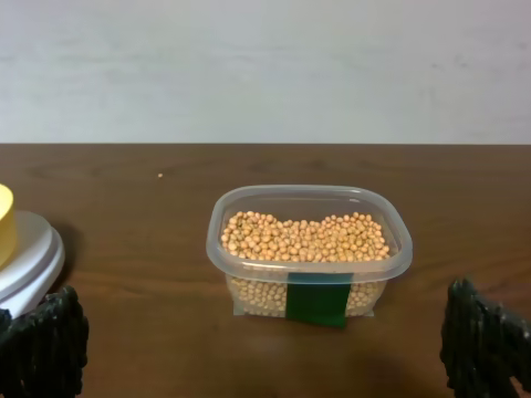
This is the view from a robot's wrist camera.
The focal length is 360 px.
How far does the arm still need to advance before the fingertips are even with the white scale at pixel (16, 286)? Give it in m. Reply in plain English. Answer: That'd be 0.153 metres.
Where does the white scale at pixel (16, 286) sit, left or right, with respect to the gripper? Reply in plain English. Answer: Left!
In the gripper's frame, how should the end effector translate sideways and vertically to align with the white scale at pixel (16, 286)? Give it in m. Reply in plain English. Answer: The gripper should go 0.192 metres left and 0.110 metres down.
